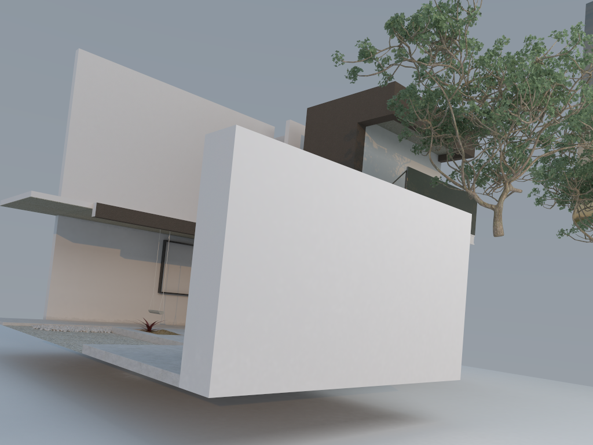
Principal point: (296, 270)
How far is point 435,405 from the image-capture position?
28.4 feet

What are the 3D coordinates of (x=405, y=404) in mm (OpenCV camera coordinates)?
(1794, 2211, 8447)

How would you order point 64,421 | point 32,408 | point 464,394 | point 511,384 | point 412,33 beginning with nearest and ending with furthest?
point 64,421 < point 32,408 < point 412,33 < point 464,394 < point 511,384

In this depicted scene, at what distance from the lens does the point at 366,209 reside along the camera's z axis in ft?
18.7

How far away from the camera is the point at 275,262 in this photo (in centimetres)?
479

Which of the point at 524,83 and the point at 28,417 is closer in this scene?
the point at 28,417

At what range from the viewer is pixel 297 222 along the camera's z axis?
16.3 ft

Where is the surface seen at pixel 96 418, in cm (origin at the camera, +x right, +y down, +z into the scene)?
(-226, 167, 578)

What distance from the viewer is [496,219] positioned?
904cm

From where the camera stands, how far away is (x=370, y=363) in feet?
19.0

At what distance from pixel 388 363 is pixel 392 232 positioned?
5.09 feet

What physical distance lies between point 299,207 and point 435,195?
7787 mm

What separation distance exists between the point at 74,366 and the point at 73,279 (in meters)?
2.40

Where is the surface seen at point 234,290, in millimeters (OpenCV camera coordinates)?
(-540, 168, 4476)

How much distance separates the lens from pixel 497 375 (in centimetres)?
1446

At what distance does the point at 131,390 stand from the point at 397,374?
13.0ft

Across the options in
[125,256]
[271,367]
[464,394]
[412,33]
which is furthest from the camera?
[125,256]

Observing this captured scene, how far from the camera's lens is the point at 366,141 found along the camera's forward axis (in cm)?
1203

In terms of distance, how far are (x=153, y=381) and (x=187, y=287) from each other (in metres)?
4.60

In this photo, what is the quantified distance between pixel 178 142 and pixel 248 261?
8.95 metres

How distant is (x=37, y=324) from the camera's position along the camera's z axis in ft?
31.0

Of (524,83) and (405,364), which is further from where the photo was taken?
(524,83)

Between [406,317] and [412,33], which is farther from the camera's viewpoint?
[412,33]
